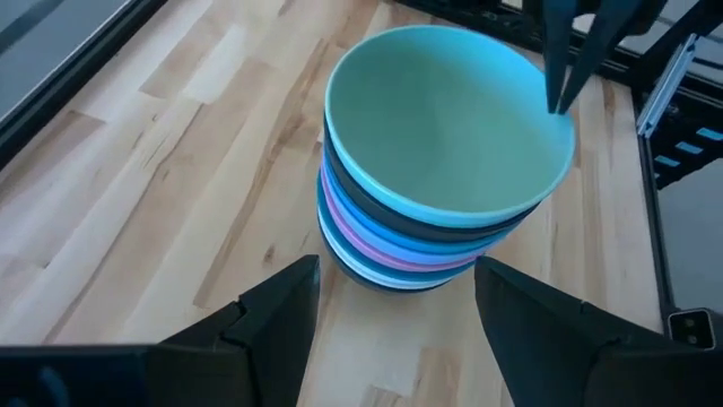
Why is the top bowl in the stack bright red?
It isn't red; it's light blue-green.

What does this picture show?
A robot's black gripper is over a light wooden tabletop with a stack of colourful bowls on it, and another dark gripper is reaching in at the upper right.

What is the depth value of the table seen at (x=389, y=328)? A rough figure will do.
0.38 m, roughly.

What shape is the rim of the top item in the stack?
Its rim is round.

